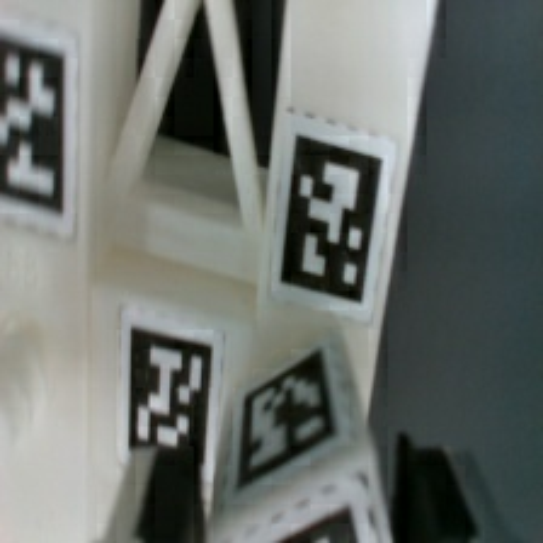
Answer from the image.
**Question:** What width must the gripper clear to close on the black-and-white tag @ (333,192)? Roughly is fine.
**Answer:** Around 3 cm, I'd say.

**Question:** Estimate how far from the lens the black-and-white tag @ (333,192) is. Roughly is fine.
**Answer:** Estimated at 9 cm.

